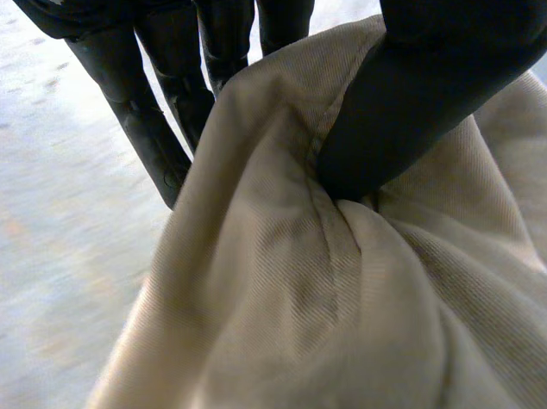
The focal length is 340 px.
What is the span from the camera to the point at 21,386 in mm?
456

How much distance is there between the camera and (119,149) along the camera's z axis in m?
0.562

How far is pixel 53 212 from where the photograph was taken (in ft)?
1.702

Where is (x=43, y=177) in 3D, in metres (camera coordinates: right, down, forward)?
(-0.361, -0.042, 0.529)

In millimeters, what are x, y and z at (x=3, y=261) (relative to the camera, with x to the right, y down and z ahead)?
(-393, 83, 489)

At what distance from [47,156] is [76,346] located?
297 millimetres

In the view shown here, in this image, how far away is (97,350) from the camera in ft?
1.580

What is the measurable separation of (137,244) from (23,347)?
20.2 cm

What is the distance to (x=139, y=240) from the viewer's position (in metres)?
0.531

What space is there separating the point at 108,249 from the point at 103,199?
81 mm

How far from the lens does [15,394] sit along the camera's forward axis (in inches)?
17.79

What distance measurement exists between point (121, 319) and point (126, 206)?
0.173 meters

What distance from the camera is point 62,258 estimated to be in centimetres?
50.4

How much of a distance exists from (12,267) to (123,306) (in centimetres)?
16.8

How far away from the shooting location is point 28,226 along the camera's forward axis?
1.664ft

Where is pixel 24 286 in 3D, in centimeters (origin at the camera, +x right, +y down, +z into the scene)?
(-36.0, 11.9, 48.6)

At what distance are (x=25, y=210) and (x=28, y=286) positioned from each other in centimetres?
11.5

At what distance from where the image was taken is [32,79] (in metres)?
0.564
